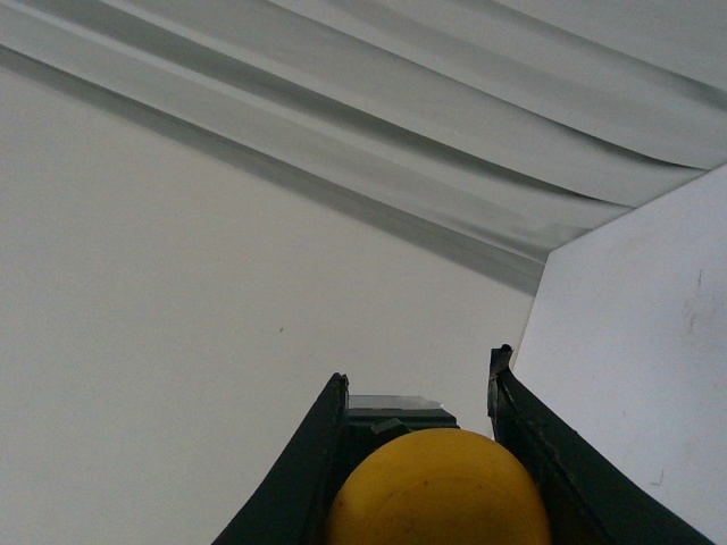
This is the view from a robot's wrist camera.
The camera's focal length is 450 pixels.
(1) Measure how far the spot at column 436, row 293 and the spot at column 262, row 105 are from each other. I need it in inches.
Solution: ~17.7 inches
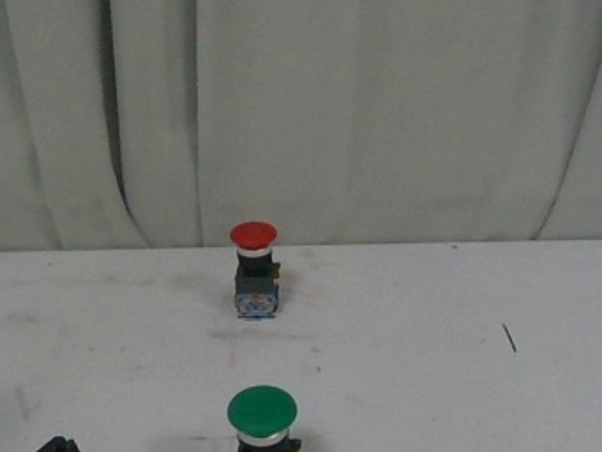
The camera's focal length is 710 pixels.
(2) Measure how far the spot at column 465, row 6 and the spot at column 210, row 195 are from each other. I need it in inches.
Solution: ~10.9 inches
